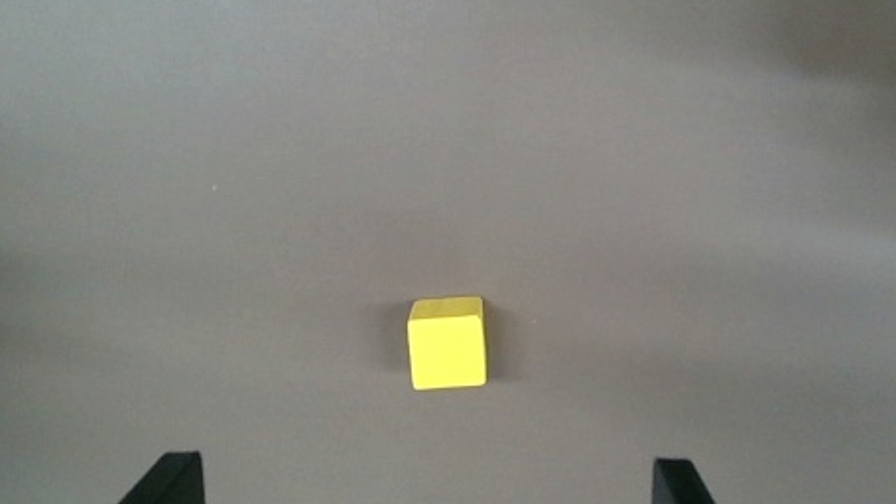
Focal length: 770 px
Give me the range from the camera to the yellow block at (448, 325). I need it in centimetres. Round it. Maybe 51 cm.
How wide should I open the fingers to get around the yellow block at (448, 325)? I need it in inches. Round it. It measures about 2 in.
